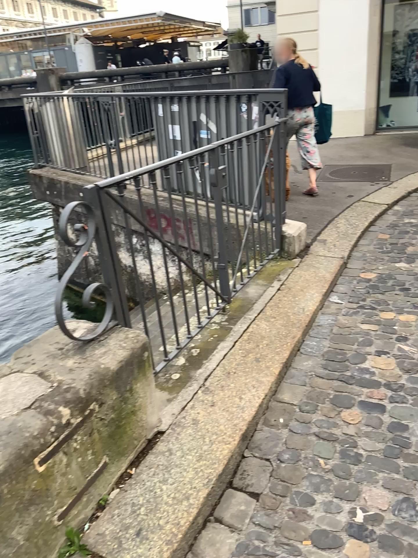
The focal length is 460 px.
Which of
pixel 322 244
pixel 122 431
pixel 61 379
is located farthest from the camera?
pixel 322 244

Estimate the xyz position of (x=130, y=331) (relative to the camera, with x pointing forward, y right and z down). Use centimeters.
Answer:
(191, -32, 24)

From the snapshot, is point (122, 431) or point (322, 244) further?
point (322, 244)

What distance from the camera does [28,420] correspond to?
4.70 feet

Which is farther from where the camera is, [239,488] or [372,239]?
[372,239]

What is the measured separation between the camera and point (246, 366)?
238 cm

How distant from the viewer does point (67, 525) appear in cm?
149

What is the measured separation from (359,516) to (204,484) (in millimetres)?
555

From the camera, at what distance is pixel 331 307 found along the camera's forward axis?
9.71ft

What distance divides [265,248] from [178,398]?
6.38 ft

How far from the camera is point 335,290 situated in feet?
10.4

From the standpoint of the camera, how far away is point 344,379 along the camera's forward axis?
90.4 inches

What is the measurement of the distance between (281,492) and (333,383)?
691 millimetres

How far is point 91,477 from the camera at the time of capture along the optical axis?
1.67 metres

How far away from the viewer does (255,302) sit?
2938 millimetres

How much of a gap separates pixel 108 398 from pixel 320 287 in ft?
6.20

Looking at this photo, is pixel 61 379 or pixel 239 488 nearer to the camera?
pixel 61 379

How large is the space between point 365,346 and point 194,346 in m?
0.94

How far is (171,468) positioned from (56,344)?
0.66m

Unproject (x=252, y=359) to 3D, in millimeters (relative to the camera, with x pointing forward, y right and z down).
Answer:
(2434, 233, 454)

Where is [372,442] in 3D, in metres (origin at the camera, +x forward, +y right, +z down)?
(1.91, 0.68, 0.70)

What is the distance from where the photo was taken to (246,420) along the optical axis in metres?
2.02

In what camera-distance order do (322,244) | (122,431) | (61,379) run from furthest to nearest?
(322,244) > (122,431) > (61,379)
